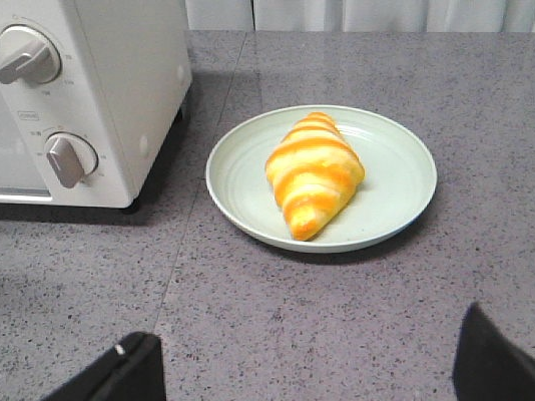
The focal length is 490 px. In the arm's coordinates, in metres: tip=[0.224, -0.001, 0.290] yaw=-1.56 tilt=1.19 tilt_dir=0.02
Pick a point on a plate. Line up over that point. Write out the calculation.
Plate: at (396, 189)
Spot straight below the gripper: below the image
Gap right in the image ≈ 0.078 m
Gap up in the image ≈ 0.279 m
Image right, in the arm's axes = (cos(yaw), sin(yaw)) = (cos(-1.56), sin(-1.56)) = (0.011, -1.000)
Image up, in the arm's axes = (-sin(yaw), cos(yaw)) = (1.000, 0.011)
Move = gap right × image right + gap up × image up = 0.078 × (0.011, -1.000) + 0.279 × (1.000, 0.011) = (0.280, -0.075) m
Goal = tip + move = (0.224, -0.001) + (0.280, -0.075) = (0.504, -0.076) m
Length of the move = √(0.280² + (-0.075)²) = 0.290 m
Lined up before the move (within 0.02 m)? 0.290 ≥ 0.02, so no
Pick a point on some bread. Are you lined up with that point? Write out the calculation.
Bread: at (314, 167)
Spot straight below the gripper: below the image
Gap right in the image ≈ 0.006 m
Gap up in the image ≈ 0.260 m
Image right, in the arm's axes = (cos(yaw), sin(yaw)) = (cos(-1.56), sin(-1.56)) = (0.011, -1.000)
Image up, in the arm's axes = (-sin(yaw), cos(yaw)) = (1.000, 0.011)
Move = gap right × image right + gap up × image up = 0.006 × (0.011, -1.000) + 0.260 × (1.000, 0.011) = (0.260, -0.003) m
Goal = tip + move = (0.224, -0.001) + (0.260, -0.003) = (0.484, -0.004) m
Length of the move = √(0.260² + (-0.003)²) = 0.260 m
Lined up (within 0.02 m)? 0.260 ≥ 0.02, so no
